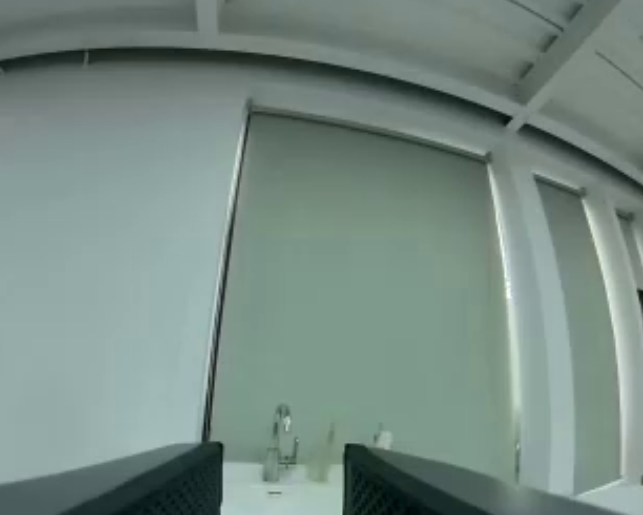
### depth of the faucet at (280, 446)
[mm] No need to be exact.
897 mm or so.

### please estimate depth for the spot at pixel (87, 406)
[mm] No need to be exact.
About 847 mm from the camera.

### The spot at pixel (309, 486) to the faucet at (280, 446), how far, in mm? No need to be exact.
My estimate is 157 mm.

### I'd like the distance from the camera to the spot at pixel (232, 362). [mm] No need to be exact.
Estimated at 1172 mm.

